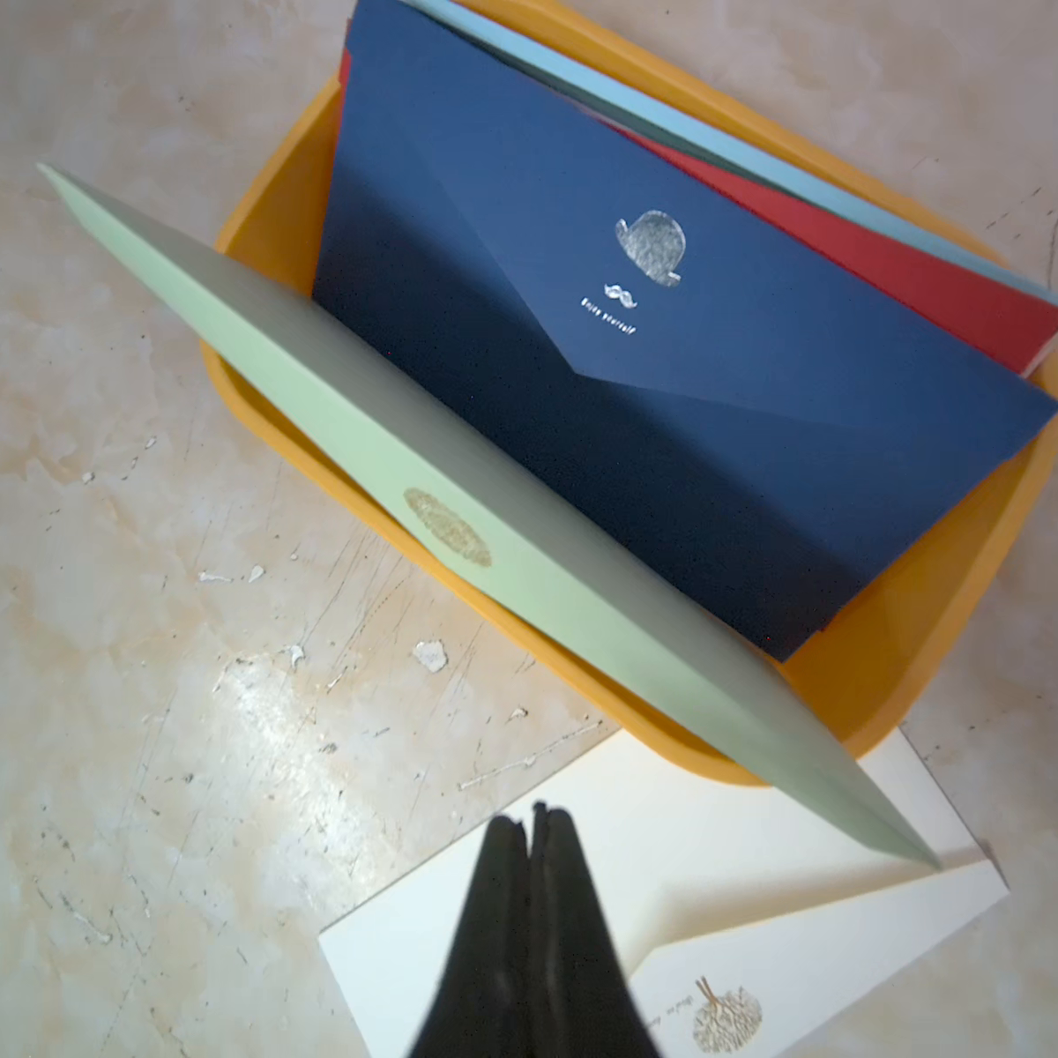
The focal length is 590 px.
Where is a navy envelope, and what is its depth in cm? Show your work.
Location: (753, 416)
Endpoints: (335, 169), (923, 532)
Span in the image = sqrt((923 - 335)^2 + (532 - 169)^2) = 691 px
Physical span ≈ 21.3 cm
Distance from the camera = focal length * physical span / span in the image = 590 * 21.3 / 691 = 18.2 cm
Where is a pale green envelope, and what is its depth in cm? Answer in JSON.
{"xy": [471, 504], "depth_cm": 11.8}
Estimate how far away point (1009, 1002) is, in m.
0.200
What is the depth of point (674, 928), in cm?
21.3
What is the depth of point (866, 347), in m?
0.156
